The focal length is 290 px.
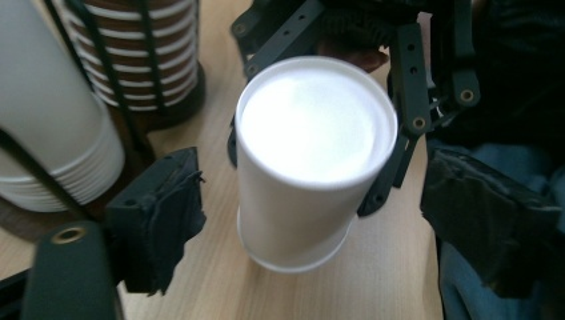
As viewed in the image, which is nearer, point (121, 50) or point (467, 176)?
point (467, 176)

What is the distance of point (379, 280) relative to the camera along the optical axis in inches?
8.76

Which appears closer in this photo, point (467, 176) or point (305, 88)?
point (467, 176)

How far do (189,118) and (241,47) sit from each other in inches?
5.38

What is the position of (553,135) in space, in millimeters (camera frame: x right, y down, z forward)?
(277, -25, 293)

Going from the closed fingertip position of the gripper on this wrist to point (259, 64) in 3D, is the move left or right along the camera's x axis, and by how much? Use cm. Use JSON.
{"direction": "left", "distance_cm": 2.1}

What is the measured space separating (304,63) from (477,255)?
0.08m

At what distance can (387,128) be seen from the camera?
0.10 m

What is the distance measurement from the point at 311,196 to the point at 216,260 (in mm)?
135

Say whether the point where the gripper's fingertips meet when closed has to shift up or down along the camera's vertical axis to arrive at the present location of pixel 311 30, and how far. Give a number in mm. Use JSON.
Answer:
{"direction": "up", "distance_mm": 64}

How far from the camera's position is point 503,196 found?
6.8 cm

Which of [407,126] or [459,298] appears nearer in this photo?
[407,126]

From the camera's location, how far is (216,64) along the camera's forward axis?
306mm

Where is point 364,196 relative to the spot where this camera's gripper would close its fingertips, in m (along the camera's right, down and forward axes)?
(0.023, 0.013, 0.005)

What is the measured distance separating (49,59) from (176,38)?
0.292 feet

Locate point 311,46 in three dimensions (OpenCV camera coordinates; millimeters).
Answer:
(14, -58, 146)

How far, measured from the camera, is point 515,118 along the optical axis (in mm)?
302

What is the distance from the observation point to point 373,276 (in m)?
0.22

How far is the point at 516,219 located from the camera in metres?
0.07

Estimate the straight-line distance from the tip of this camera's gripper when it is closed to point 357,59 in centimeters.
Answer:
7.6

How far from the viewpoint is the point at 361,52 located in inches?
5.98

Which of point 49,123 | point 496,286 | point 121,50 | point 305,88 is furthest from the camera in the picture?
point 121,50

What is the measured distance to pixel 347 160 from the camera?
99mm

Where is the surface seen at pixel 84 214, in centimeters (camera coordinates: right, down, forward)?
(-12.1, 3.3, 17.6)

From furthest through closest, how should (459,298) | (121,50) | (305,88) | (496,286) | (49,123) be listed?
1. (459,298)
2. (121,50)
3. (49,123)
4. (305,88)
5. (496,286)

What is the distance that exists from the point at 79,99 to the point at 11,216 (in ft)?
0.32
